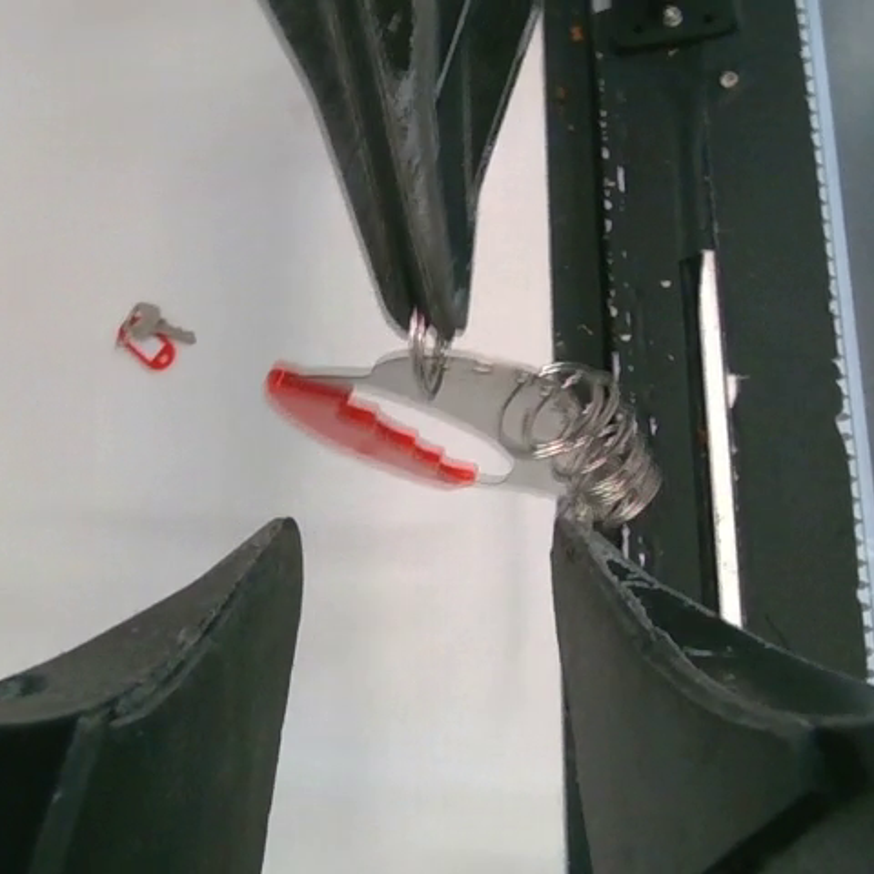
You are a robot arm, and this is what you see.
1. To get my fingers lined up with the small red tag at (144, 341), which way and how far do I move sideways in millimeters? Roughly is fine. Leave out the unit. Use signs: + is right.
-193
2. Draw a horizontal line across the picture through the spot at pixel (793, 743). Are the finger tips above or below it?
above
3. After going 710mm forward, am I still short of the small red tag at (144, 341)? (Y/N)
N
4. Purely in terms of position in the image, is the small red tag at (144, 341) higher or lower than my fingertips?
higher
